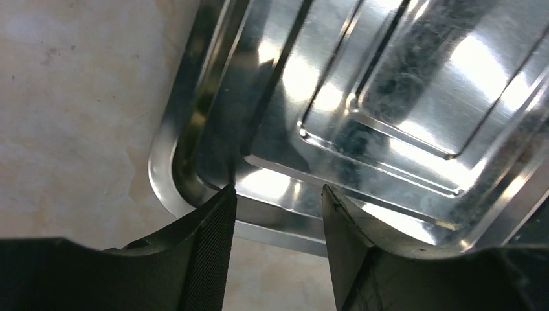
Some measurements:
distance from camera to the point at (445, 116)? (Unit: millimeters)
Approximately 163 mm
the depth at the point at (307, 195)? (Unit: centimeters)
Approximately 16.6 cm
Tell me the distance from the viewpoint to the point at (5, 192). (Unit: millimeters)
Approximately 136 mm
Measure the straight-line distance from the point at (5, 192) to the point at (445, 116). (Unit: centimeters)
Approximately 23.7 cm
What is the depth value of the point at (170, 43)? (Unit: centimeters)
Approximately 12.3 cm
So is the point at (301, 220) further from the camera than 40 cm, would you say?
No
